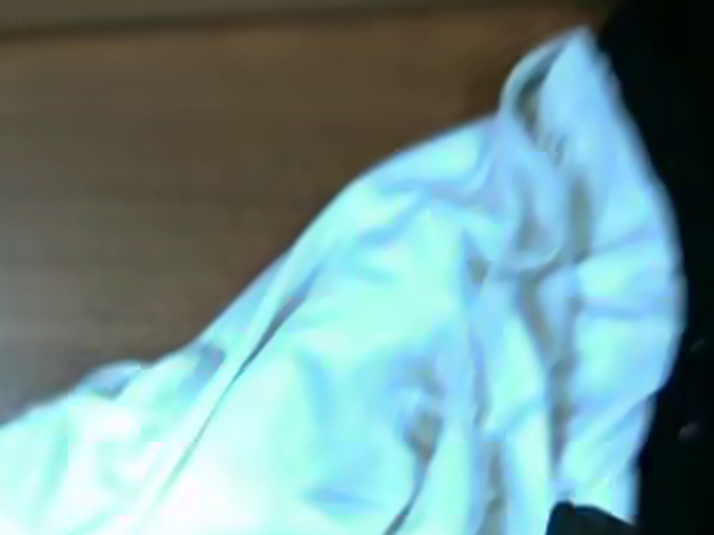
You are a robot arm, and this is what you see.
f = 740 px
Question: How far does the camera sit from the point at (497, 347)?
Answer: ~13.2in

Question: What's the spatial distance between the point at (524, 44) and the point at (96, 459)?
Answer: ~11.7in

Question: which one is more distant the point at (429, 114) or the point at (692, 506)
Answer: the point at (429, 114)

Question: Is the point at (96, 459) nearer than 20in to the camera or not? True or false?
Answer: true

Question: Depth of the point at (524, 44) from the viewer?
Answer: ~15.5in

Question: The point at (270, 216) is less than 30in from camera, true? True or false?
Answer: true

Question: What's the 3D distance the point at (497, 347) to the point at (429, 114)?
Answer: ~4.9in

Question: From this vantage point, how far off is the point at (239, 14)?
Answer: ~15.6in

